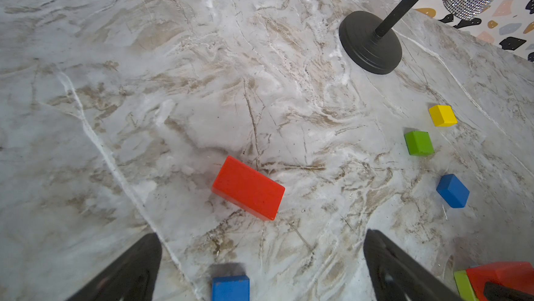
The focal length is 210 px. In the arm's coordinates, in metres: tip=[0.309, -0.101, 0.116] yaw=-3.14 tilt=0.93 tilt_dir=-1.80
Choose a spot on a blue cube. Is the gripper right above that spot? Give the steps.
Blue cube: at (231, 287)
Going straight down, the gripper lands at: (226, 240)
Offset right in the picture: about 0.004 m
Offset up in the picture: about -0.031 m
Picture right, in the arm's axes = (cos(yaw), sin(yaw)) = (cos(-3.14), sin(-3.14)) = (-1.000, -0.002)
Picture up, in the arm's axes = (-sin(yaw), cos(yaw)) = (0.002, -1.000)
Move = offset right * picture right + offset up * picture up = 0.004 * (-1.000, -0.002) + (-0.031) * (0.002, -1.000) = (-0.004, 0.031) m
New position = tip + move = (0.309, -0.101) + (-0.004, 0.031) = (0.305, -0.070) m
Distance to move = sqrt((-0.004)^2 + 0.031^2) = 0.031 m
Lined up (within 0.02 m)? 0.031 >= 0.02, so no
